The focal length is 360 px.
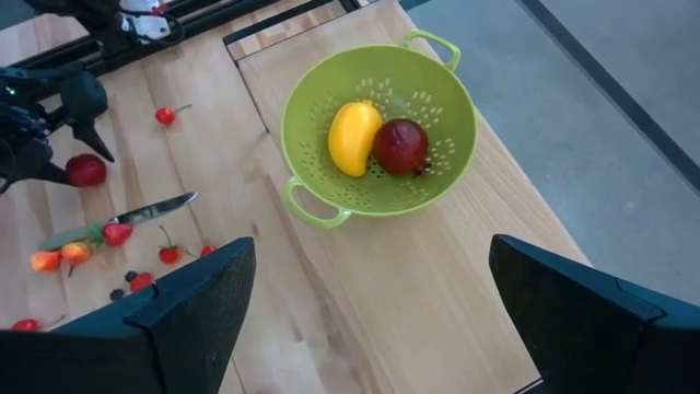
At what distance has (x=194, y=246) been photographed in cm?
47.3

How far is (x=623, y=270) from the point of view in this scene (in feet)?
4.106

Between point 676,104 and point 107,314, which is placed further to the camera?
point 676,104

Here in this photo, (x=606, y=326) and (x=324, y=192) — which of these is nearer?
(x=606, y=326)

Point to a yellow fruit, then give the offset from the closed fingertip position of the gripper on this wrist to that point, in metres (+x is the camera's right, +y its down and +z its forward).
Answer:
(352,138), offset (-0.007, -0.067, 0.193)

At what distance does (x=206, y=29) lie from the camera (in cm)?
60.3

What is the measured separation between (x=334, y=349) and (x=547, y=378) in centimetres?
36.5

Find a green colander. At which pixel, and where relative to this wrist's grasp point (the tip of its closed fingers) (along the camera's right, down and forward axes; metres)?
[317, 101], offset (-0.037, -0.102, 0.207)

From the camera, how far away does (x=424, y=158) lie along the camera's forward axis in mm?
300

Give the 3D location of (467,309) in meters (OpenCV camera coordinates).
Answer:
(0.098, 0.093, 0.290)

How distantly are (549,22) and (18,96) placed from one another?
6.398ft

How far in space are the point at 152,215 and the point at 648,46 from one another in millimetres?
2052

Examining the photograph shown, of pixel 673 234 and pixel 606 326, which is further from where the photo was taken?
pixel 673 234

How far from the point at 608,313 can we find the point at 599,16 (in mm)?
2114

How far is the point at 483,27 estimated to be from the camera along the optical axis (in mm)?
1670

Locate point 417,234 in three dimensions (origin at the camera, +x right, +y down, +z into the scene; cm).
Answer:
(6.1, 3.4, 31.5)

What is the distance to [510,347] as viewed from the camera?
0.911 ft

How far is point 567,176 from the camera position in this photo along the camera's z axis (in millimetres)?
1388

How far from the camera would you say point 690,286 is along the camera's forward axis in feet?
3.999
